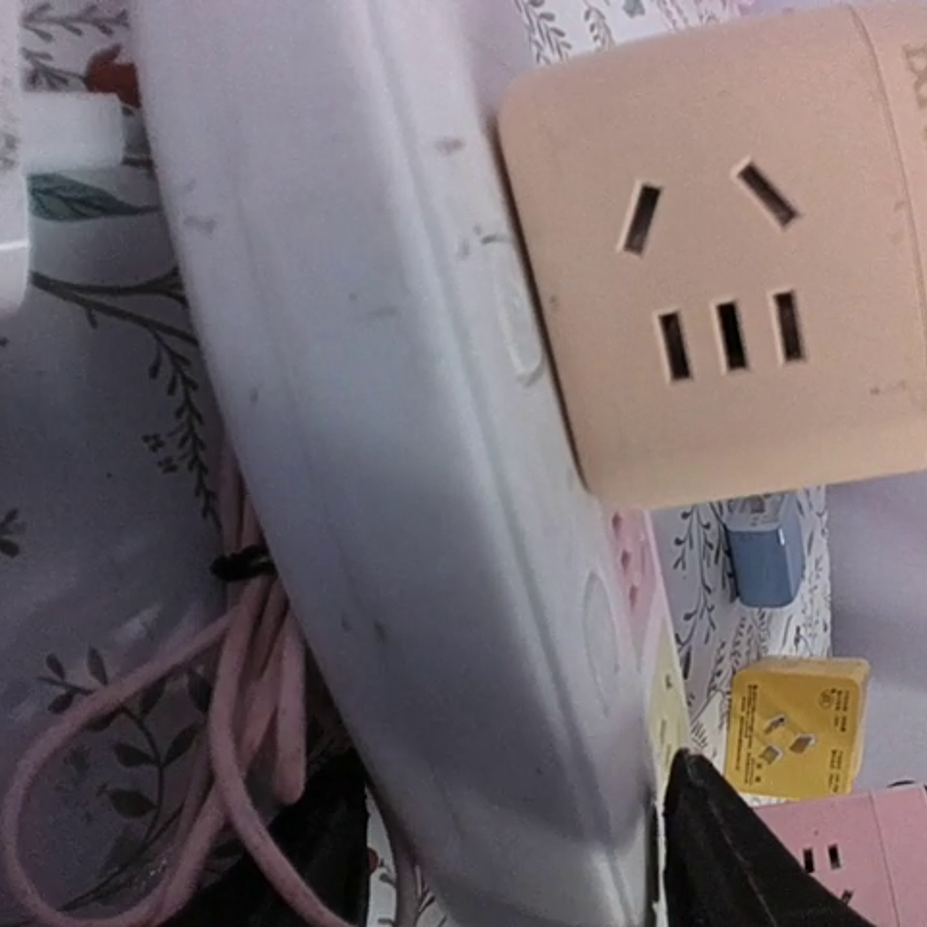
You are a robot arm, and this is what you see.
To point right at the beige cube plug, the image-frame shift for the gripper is up.
